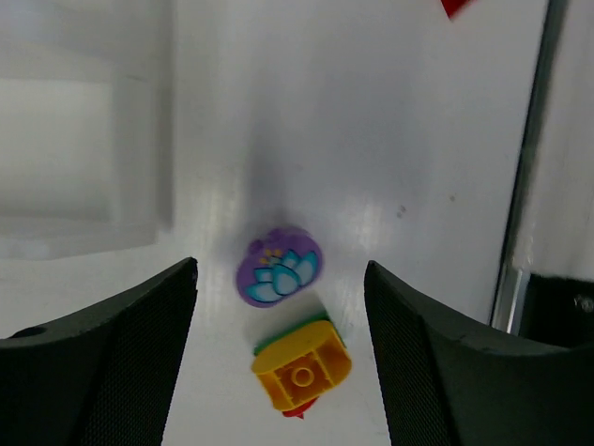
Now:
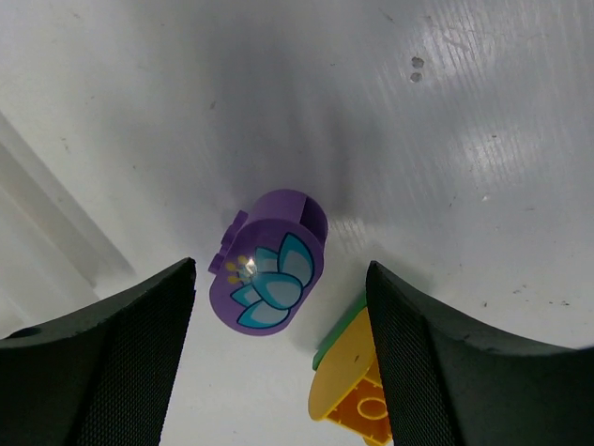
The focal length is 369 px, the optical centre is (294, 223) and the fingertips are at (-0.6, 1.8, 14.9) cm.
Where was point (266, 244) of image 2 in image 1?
[296, 250]
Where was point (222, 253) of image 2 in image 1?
[264, 241]
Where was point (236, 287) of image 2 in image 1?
[261, 266]
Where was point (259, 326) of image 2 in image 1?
[256, 298]
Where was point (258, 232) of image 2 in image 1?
[296, 241]
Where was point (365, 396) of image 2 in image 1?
[303, 366]
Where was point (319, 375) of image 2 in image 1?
[264, 354]
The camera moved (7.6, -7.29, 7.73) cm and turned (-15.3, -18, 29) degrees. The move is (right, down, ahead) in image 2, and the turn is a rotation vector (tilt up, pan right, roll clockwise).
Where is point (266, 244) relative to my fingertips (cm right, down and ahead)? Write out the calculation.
In image 1: (296, 250)
Lens distortion: small
Without the rotation = (296, 250) rotated by (15.3, 18, -29) degrees = (401, 117)
Disparity in x = 401 - 266 = 135 px
Pixels from centre = 401 - 294 = 107 px
Depth = (focal length * move right - pixels from centre * move ahead) / disparity = (369 * 7.6 - 107 * 7.73) / 135 = (2804.4 - 827.11) / 135 = 1977.29 / 135 = 14.6 cm
Right of the camera = (x - centre x) * depth / focal length = (266 - 294) * 14.6 / 369 = -1.1 cm
Down from the camera = (y - centre y) * depth / focal length = (244 - 223) * 14.6 / 369 = 0.8 cm
Offset = (right, down, depth) - fingertips = (-1.1, 0.8, 14.6) - (-0.6, 1.8, 14.9) = (-0.5, -1.0, -0.3) cm
If I closed now, would that point be between the fingertips? maybe
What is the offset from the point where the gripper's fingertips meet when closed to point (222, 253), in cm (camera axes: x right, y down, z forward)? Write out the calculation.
In image 1: (264, 241)
Lens distortion: small
Without the rotation = (264, 241) rotated by (15.3, 18, -29) degrees = (365, 127)
Disparity in x = 365 - 222 = 143 px
Pixels from centre = 365 - 294 = 71 px
Depth = (focal length * move right - pixels from centre * move ahead) / disparity = (369 * 7.6 - 71 * 7.73) / 143 = (2804.4 - 548.83) / 143 = 2255.57 / 143 = 15.8 cm
Right of the camera = (x - centre x) * depth / focal length = (222 - 294) * 15.8 / 369 = -3.1 cm
Down from the camera = (y - centre y) * depth / focal length = (253 - 223) * 15.8 / 369 = 1.3 cm
Offset = (right, down, depth) - fingertips = (-3.1, 1.3, 15.8) - (-0.6, 1.8, 14.9) = (-2.5, -0.5, 0.9) cm
If I closed now, would that point be between the fingertips? maybe
